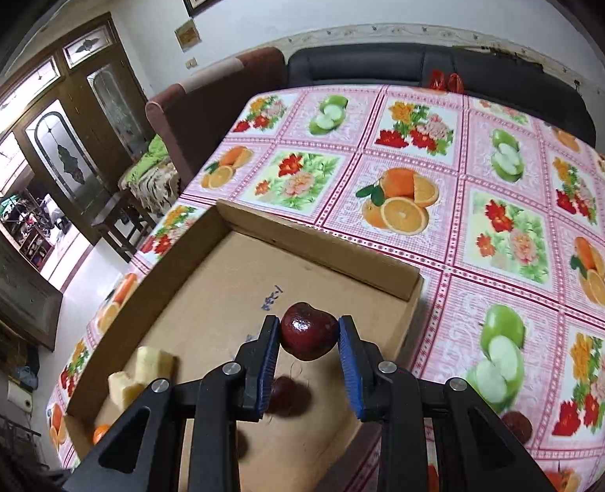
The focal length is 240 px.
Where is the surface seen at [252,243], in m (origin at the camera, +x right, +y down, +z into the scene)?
(-0.048, -0.003, 0.232)

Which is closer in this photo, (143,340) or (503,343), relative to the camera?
(503,343)

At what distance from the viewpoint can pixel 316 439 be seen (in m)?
0.114

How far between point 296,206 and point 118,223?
272.3 centimetres

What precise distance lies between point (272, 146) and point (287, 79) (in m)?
1.306

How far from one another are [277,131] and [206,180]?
12.8 centimetres

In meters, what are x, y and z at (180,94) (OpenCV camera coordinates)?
(-0.585, -0.739, 0.890)

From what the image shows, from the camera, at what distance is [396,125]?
0.867 feet

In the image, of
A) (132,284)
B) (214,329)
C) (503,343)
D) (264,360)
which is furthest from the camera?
(132,284)

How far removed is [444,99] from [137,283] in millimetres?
469

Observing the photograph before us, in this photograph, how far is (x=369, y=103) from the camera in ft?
0.948

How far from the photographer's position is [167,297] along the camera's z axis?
20.9cm

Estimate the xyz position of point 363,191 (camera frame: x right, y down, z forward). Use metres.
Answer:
(0.062, -0.056, 0.238)

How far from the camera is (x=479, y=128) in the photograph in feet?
0.730

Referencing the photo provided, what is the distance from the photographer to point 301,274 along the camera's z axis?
0.196 m

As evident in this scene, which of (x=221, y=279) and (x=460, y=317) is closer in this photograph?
(x=460, y=317)

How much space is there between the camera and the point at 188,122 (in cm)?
100.4

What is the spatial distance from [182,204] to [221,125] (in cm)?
107.6

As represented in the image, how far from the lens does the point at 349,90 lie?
12.22 inches

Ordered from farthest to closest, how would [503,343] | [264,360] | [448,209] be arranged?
[448,209], [503,343], [264,360]

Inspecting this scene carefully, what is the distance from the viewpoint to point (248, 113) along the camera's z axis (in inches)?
14.66

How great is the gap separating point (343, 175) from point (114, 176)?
307.3cm
